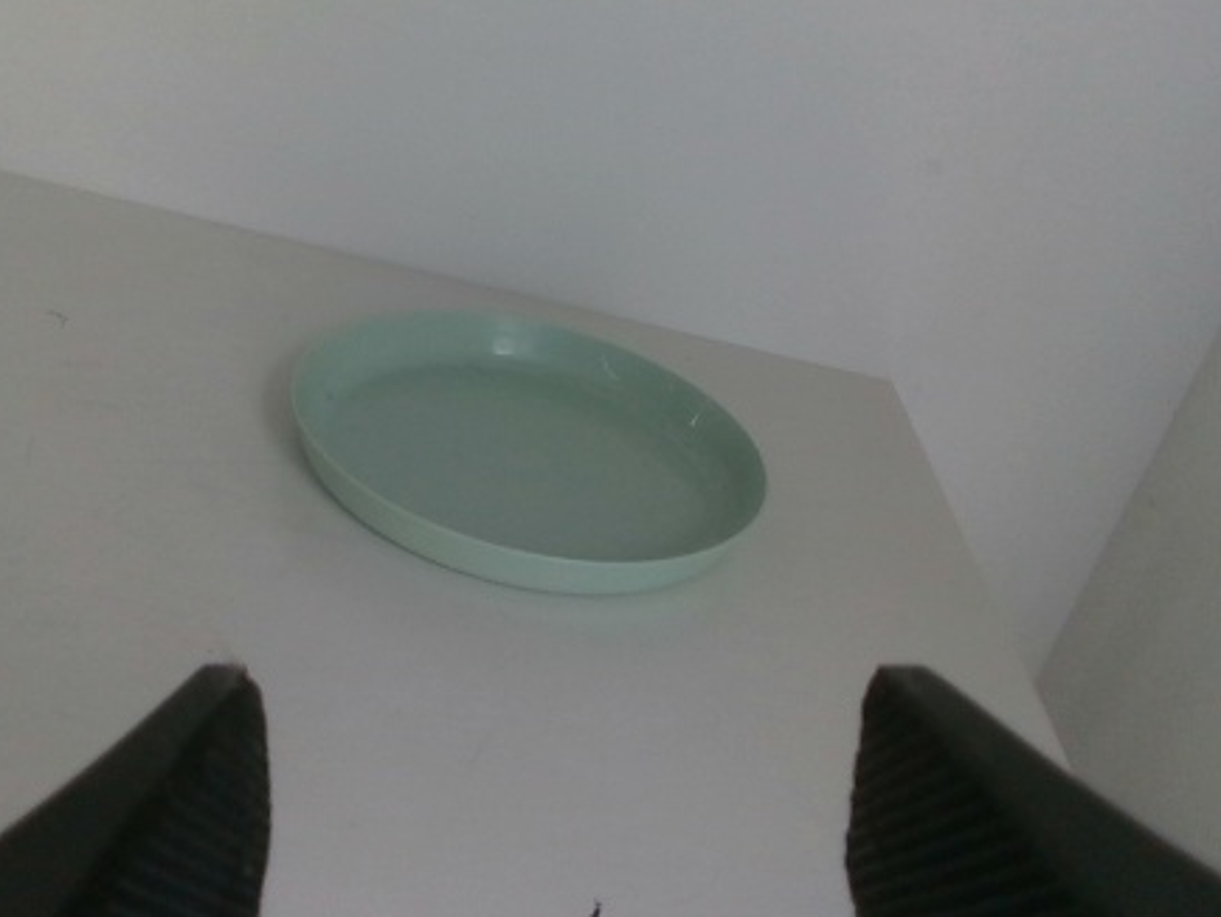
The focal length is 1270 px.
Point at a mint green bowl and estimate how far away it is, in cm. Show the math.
Pixel: (507, 440)
Edges: (294, 395), (758, 511)
Apparent size = sqrt((758 - 294)^2 + (511 - 395)^2) = 478 px
Physical size ≈ 18.1 cm
Distance from the camera = focal length * physical size / apparent size = 1270 * 18.1 / 478 = 48.1 cm
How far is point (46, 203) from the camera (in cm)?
62.8
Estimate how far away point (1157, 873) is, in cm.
8.1
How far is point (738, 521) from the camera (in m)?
0.47
